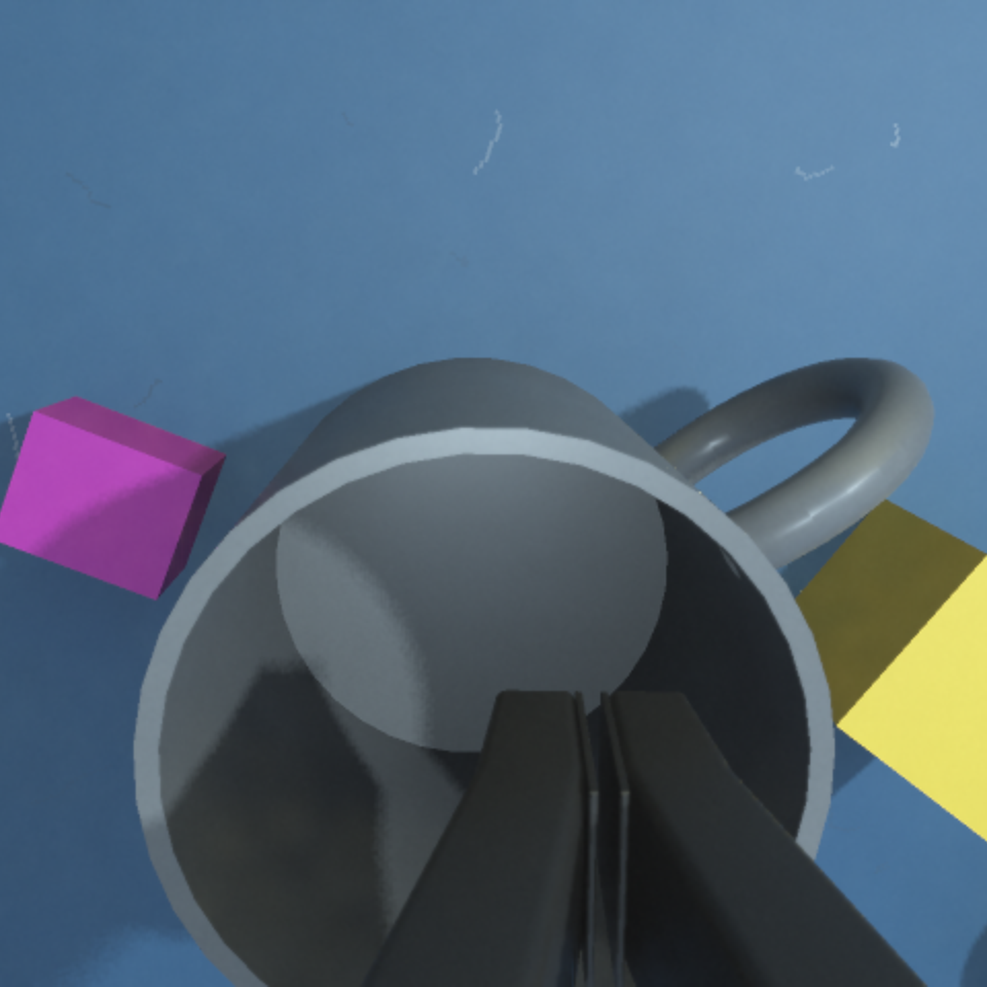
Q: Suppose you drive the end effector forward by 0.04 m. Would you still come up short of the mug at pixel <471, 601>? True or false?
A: true
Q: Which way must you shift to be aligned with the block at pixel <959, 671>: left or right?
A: Should be right.
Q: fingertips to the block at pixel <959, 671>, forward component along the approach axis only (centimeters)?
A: It's 5.6 cm.
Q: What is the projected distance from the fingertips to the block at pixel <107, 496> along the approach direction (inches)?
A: About 2.9 in along the axis.
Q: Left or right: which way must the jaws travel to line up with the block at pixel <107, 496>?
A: Confirmed: left.
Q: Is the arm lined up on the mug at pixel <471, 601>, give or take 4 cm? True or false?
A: true
